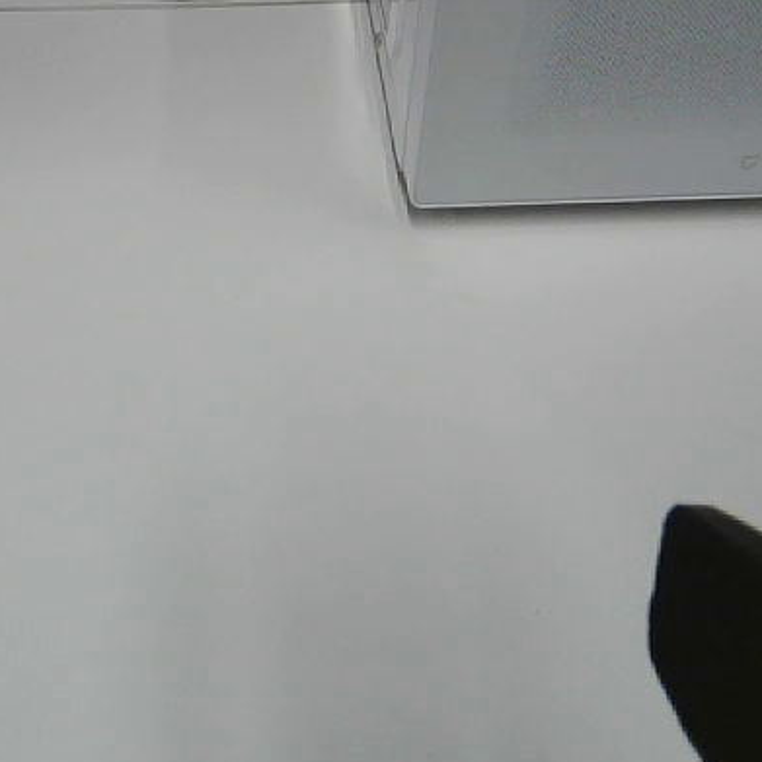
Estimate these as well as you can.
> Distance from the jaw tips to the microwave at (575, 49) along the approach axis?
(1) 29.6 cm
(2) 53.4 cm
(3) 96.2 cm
(1)
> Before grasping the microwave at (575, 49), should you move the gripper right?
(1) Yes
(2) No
(1)
